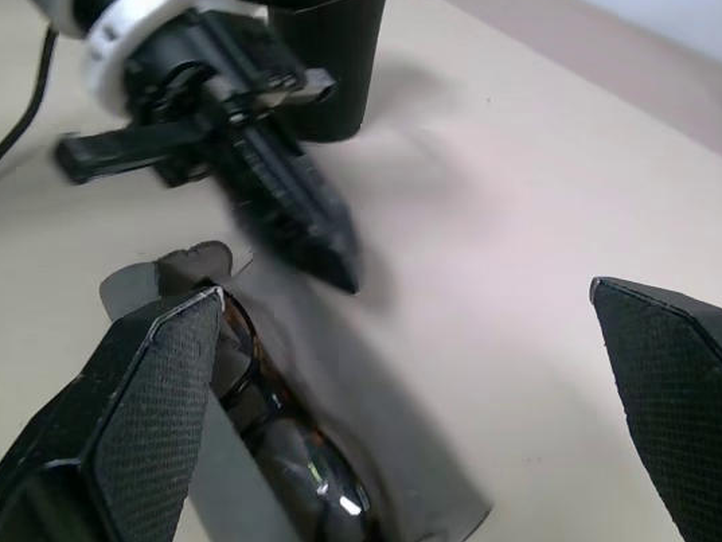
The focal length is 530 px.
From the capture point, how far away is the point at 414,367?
215mm

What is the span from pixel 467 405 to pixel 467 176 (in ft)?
0.543

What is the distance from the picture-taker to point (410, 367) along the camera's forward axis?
8.46 inches

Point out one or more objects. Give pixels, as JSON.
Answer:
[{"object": "wire-framed glasses", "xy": [300, 451]}]

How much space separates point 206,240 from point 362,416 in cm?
11.9

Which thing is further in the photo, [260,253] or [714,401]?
[260,253]

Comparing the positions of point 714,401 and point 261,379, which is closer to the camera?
point 714,401

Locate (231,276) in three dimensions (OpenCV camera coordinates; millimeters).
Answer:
(-59, 3, 243)

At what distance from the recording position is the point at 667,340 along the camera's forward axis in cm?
7.8

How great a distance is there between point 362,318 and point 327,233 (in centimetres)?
5.4

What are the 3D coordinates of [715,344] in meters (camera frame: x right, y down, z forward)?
(0.047, 0.010, 0.070)

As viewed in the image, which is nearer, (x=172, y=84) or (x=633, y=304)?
(x=633, y=304)

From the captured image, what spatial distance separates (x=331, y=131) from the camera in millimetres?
336

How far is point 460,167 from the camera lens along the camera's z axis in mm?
333

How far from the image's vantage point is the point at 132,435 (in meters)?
0.064

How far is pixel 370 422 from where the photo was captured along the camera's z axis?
19.6cm

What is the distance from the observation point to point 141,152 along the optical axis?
165mm

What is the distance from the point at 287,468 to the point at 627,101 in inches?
16.34
